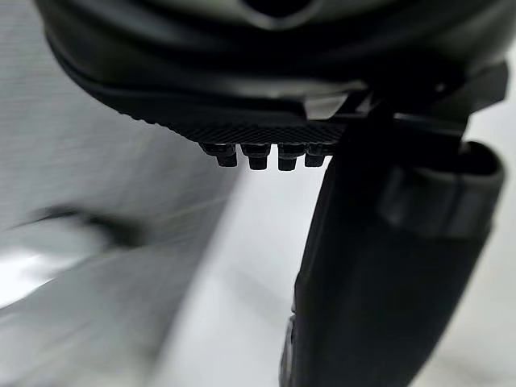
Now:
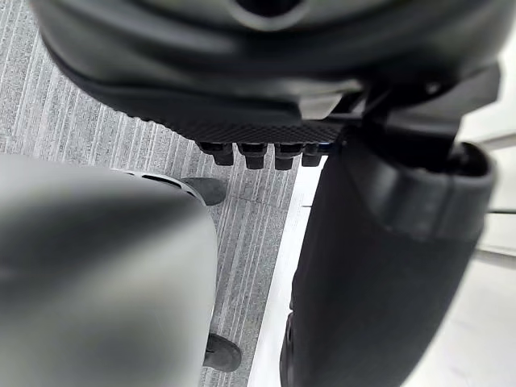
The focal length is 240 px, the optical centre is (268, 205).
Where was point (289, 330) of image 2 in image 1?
on the gripper
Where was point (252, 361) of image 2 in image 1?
out of view
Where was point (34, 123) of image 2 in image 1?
out of view
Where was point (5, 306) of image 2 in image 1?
out of view
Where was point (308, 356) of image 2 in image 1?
on the gripper
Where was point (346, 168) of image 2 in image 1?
on the gripper
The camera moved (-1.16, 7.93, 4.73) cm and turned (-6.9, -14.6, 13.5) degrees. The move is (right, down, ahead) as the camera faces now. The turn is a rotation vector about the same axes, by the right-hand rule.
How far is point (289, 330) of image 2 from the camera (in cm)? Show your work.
In image 1: it moves with the camera, so can't triangulate
Depth by eye ≈ 8.2 cm
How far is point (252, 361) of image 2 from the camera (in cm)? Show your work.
In image 1: out of view, so can't triangulate
Depth by eye ≈ 63.9 cm
